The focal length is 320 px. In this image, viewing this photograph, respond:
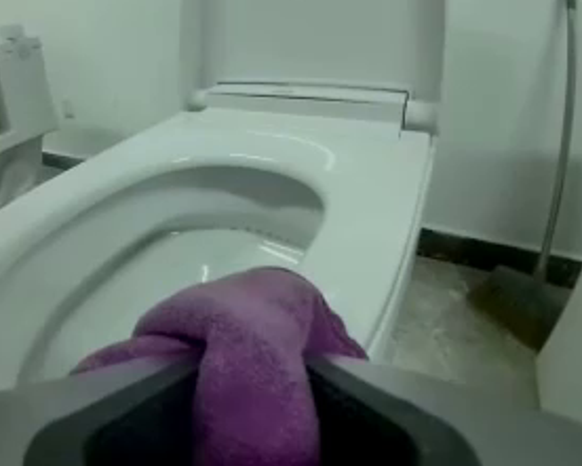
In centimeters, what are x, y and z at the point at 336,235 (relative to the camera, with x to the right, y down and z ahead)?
(3.2, 0.2, 22.7)

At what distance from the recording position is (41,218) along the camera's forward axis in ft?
0.803

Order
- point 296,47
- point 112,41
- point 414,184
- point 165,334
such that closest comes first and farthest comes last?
point 165,334, point 414,184, point 296,47, point 112,41

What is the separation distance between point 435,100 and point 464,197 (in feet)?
1.591

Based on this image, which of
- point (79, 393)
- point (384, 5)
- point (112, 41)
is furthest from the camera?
point (112, 41)

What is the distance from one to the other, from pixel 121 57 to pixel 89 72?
23.5cm

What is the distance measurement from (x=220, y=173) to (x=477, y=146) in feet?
2.082

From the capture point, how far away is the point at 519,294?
2.427 feet

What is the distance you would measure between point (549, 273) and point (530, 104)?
16.77 inches

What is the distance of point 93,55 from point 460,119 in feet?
4.314

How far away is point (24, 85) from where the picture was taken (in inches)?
29.66

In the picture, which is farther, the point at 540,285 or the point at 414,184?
the point at 540,285

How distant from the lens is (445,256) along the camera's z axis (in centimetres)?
88.9

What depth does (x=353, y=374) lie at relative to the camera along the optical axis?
3.59 inches

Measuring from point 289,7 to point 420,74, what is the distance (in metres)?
0.213

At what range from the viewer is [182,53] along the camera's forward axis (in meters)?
0.444

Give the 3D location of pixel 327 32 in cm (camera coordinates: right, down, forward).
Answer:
(5.8, -28.1, 40.1)

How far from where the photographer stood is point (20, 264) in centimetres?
21.7

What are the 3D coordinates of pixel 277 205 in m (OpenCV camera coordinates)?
(-0.017, -0.034, 0.400)

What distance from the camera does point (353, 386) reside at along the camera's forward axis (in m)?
0.084

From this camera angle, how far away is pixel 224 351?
9.3 centimetres

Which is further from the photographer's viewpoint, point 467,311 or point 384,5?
point 467,311

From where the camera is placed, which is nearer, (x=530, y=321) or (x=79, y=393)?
(x=79, y=393)
